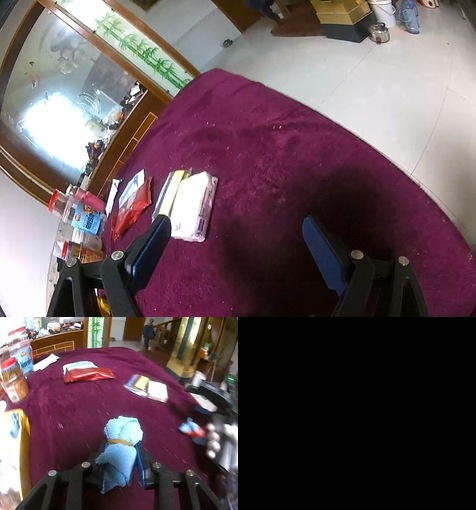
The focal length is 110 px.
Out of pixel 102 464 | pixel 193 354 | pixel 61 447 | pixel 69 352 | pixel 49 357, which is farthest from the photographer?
pixel 193 354

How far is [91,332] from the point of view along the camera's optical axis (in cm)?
101.8

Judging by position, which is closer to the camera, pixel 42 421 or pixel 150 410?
pixel 42 421

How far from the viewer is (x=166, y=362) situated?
2244mm

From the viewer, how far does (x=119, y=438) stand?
0.103m

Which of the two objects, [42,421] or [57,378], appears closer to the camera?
[42,421]

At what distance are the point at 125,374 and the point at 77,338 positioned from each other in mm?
910

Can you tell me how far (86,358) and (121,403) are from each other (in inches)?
13.34

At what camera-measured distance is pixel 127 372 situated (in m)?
0.421

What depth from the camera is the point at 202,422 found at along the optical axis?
0.275 meters

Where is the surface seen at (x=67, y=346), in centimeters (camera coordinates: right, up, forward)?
(-52.1, 67.7, 90.5)

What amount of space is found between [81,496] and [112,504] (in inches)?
5.11

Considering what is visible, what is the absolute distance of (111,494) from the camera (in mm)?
144

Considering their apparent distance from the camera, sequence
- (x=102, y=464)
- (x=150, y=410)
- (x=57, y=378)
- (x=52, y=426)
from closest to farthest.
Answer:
(x=102, y=464), (x=52, y=426), (x=150, y=410), (x=57, y=378)

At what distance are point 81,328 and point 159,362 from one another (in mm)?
2031

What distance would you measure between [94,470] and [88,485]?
0.013 meters

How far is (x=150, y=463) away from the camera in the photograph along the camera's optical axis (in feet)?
0.255

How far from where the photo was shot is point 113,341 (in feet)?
12.245

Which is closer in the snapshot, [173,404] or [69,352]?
[173,404]

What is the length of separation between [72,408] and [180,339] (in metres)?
2.226

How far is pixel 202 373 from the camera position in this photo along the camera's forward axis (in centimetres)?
185.3

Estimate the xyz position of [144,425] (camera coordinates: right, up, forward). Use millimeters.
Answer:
(59, -27, 249)

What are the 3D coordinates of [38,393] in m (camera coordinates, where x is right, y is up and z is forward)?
(-0.247, 0.061, 0.277)
